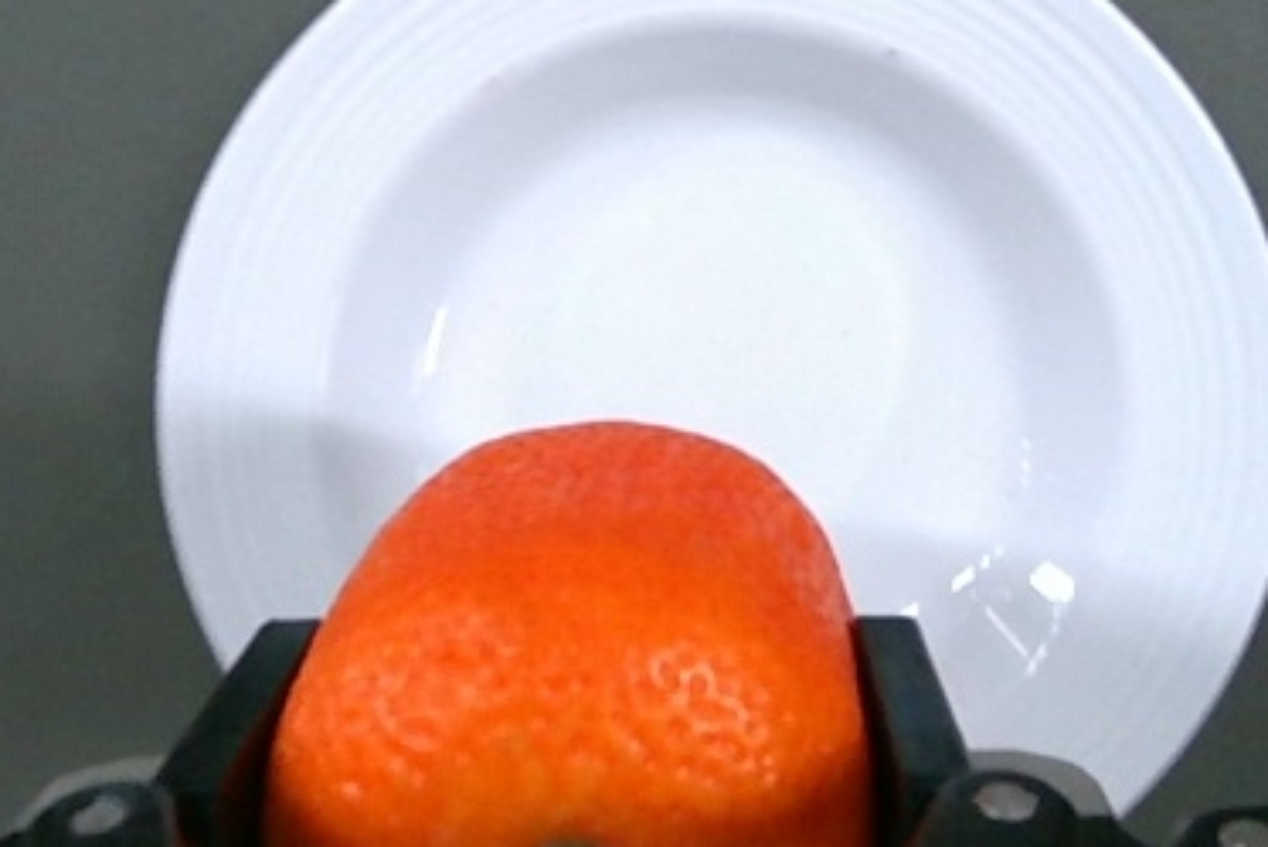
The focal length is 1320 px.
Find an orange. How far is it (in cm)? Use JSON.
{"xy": [572, 767], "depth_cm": 12.0}
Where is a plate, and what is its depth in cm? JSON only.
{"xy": [752, 151], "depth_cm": 27.2}
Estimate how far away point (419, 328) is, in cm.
27.1
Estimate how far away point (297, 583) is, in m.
0.264
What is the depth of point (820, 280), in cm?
27.5
